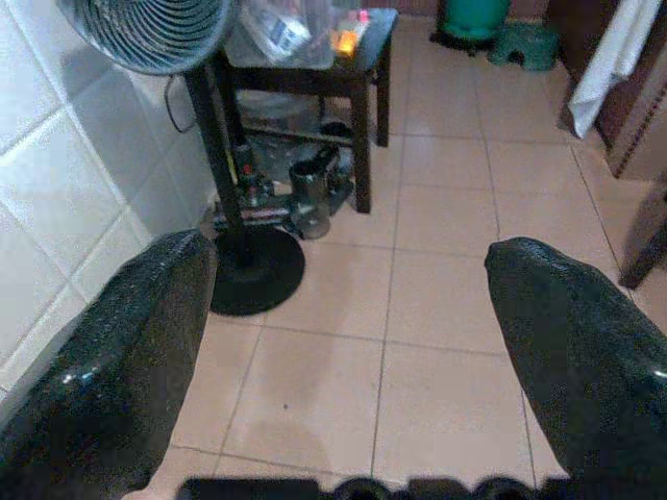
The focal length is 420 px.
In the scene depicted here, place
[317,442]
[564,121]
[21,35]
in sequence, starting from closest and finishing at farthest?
[21,35] < [317,442] < [564,121]

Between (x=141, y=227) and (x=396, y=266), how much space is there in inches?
22.73

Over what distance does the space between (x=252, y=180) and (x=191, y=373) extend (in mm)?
1056

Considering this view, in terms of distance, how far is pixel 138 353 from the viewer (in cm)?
6.1

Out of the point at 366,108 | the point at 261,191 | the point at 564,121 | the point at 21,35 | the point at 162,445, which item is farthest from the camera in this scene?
the point at 564,121

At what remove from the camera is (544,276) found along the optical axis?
0.078 meters

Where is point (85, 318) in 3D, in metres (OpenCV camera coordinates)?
(-0.036, 0.011, 0.062)

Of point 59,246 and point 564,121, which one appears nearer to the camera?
point 59,246

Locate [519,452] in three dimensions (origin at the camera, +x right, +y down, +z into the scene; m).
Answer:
(0.325, 0.363, 0.740)

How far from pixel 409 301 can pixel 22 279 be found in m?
0.716

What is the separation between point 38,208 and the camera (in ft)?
2.123

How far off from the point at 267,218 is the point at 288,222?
0.056 m

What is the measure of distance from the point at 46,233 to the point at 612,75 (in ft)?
4.571

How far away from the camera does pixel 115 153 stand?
79.2 centimetres

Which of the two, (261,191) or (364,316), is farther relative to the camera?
(261,191)

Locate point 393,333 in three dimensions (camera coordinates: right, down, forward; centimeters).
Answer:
(12.7, 18.9, 90.6)

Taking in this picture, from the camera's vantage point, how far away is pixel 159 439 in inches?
2.70

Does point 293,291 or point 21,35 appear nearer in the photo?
point 21,35

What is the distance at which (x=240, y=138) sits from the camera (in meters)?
1.035

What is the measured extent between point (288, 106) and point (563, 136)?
86.3 cm

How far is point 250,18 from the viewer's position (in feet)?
2.654

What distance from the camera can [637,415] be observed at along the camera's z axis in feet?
0.191

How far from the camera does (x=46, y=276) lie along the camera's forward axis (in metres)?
0.674
